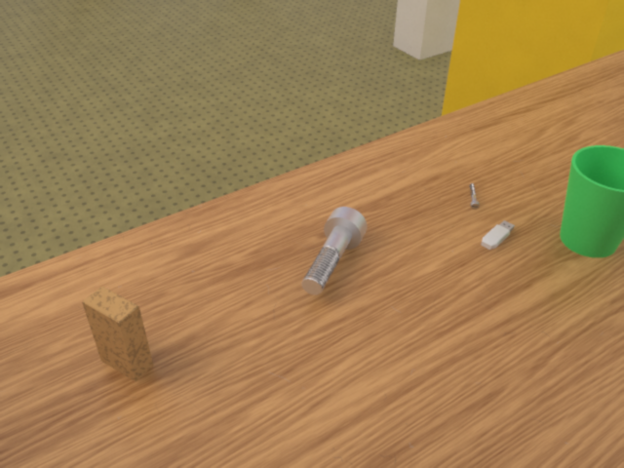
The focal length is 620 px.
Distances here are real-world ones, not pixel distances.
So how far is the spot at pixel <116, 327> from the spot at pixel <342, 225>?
23.3 cm
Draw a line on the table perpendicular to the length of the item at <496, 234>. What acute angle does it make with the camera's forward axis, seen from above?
47 deg
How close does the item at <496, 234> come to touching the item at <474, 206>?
3.1 cm
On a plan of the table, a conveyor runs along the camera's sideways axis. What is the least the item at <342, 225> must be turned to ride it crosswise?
22 deg
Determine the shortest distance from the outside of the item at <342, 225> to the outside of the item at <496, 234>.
11.4 cm
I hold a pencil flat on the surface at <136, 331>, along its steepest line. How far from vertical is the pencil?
0 deg
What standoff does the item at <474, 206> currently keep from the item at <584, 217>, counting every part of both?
8.2 cm
